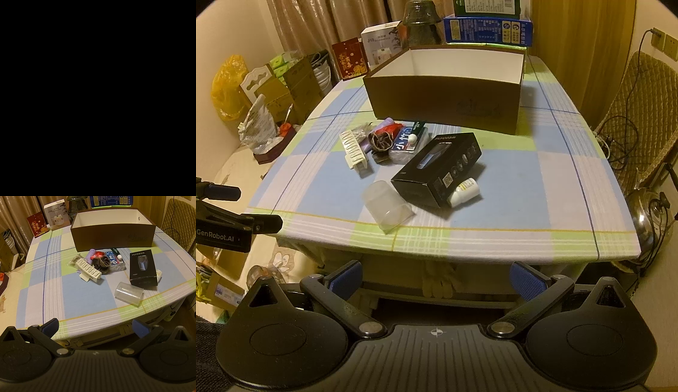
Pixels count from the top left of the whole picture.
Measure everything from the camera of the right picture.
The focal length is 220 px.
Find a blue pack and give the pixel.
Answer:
(404, 142)

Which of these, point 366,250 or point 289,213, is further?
point 289,213

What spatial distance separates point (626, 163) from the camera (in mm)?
678

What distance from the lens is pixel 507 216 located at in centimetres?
31.6

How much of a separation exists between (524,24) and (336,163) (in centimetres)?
65.6

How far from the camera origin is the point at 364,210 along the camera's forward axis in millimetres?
352

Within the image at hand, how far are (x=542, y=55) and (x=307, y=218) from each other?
100.0cm

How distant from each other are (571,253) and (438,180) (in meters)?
0.210

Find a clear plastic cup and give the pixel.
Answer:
[387,205]

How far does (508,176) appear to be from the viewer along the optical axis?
35.9cm

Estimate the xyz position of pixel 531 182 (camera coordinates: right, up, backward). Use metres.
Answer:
(0.156, 0.045, -0.349)

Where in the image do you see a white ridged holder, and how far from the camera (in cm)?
(354,149), 38.7 cm

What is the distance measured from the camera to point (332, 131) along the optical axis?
520mm

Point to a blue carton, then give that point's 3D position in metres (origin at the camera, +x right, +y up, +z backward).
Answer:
(487, 30), at (0.156, 0.549, -0.520)

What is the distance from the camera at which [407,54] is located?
1.792ft

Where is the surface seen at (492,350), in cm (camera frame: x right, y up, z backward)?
(1.4, -3.6, -4.8)

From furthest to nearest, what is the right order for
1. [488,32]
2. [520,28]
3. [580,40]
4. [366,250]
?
[580,40]
[488,32]
[520,28]
[366,250]

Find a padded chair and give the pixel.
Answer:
(645, 106)

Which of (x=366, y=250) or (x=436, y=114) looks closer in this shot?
(x=366, y=250)

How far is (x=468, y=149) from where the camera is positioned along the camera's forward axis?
32.9 centimetres

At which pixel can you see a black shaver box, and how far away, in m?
(437, 169), 0.293 m

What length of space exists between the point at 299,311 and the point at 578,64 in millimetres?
1124

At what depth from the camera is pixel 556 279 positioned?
0.083 meters
